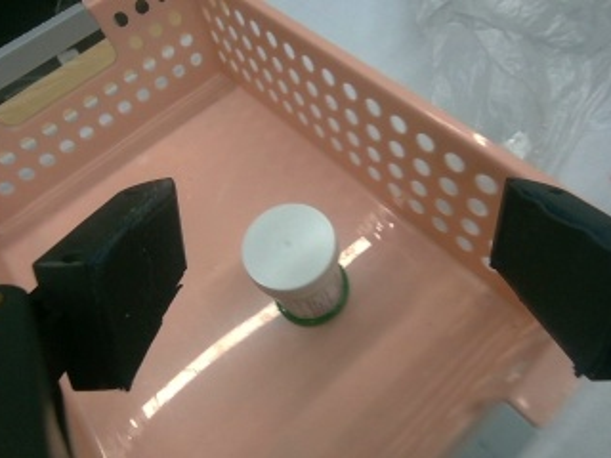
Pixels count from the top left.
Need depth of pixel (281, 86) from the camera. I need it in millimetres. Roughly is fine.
247mm.
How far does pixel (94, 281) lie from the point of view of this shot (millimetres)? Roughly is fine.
69mm.
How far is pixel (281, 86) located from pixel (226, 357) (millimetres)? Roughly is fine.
156mm.
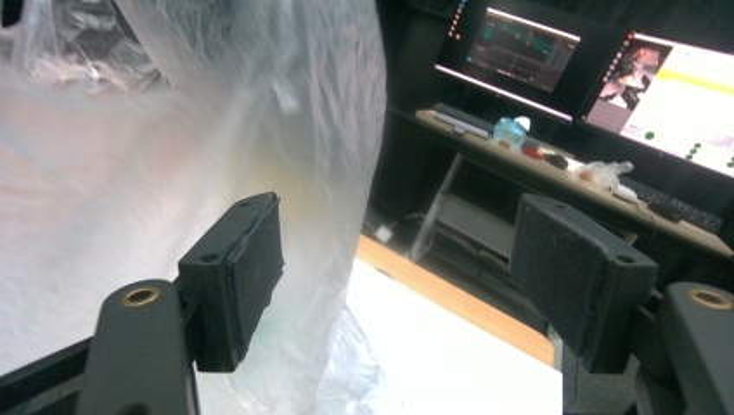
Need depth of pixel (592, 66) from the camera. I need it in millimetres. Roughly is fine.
1355mm.
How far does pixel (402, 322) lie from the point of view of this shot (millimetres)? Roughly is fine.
436mm.
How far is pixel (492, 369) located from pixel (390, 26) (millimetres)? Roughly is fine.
1939mm.
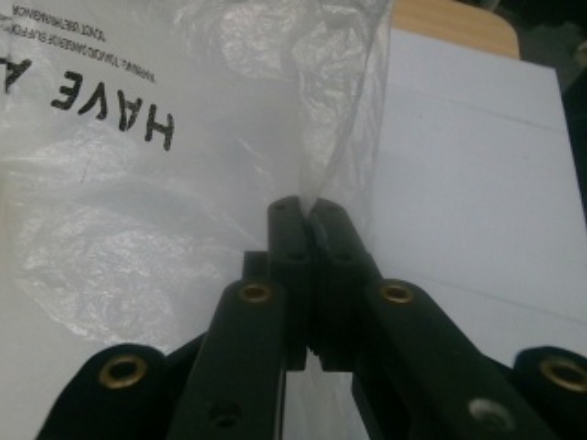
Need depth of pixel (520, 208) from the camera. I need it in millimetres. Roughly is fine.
172mm.
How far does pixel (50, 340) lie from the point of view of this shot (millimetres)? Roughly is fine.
97mm.
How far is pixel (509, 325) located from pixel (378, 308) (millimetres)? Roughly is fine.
98mm.
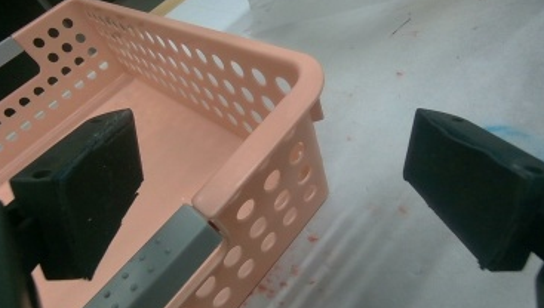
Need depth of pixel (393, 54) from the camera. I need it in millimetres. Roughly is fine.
227mm.
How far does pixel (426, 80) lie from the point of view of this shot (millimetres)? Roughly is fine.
204mm.
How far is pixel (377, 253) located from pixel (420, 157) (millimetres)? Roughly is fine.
71mm.
